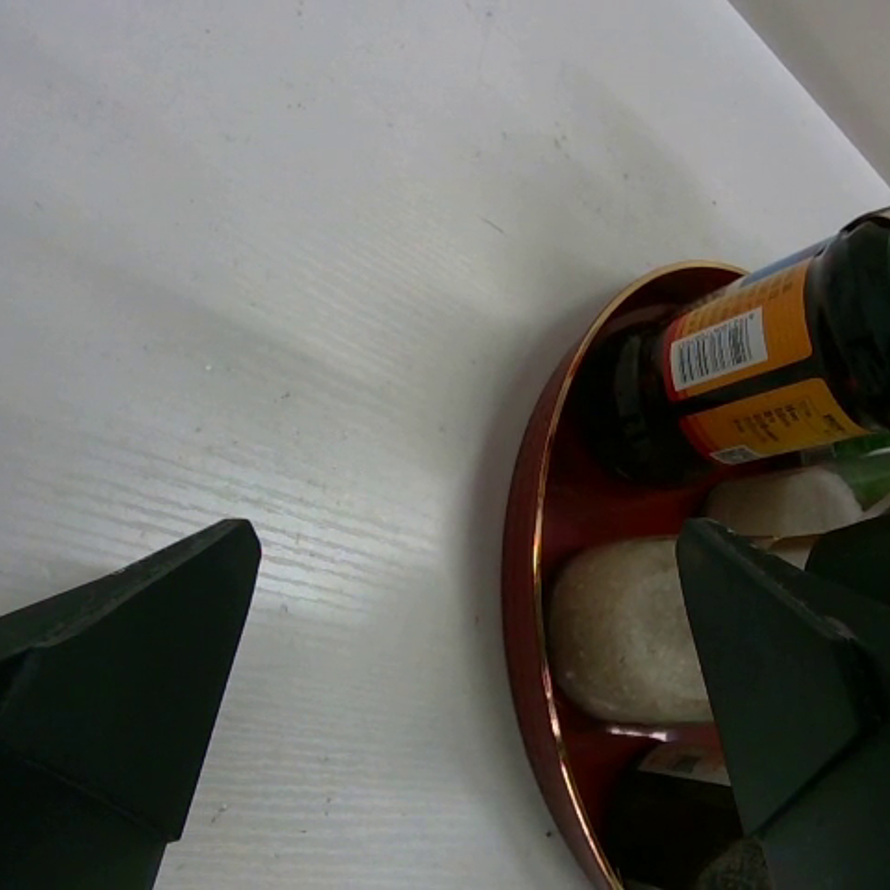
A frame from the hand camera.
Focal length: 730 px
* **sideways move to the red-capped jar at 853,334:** right by 11 cm
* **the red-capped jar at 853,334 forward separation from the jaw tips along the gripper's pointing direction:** 7 cm
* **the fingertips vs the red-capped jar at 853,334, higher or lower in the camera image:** lower
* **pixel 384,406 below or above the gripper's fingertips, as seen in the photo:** above
